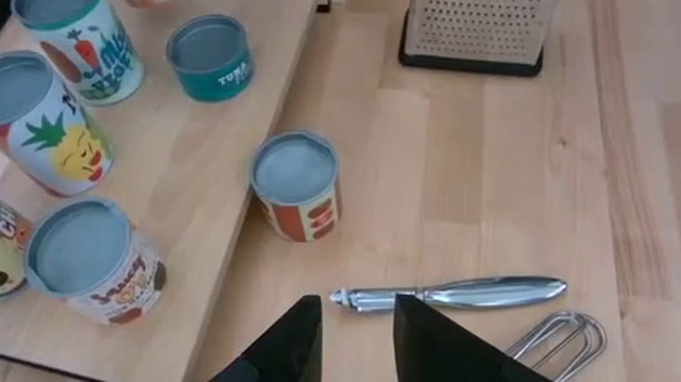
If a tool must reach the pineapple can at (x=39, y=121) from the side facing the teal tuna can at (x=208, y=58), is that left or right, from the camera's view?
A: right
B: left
A
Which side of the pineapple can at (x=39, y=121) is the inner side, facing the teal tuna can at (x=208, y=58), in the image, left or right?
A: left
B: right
B
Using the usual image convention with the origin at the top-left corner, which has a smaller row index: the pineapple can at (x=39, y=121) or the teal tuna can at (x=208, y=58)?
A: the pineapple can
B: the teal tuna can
B
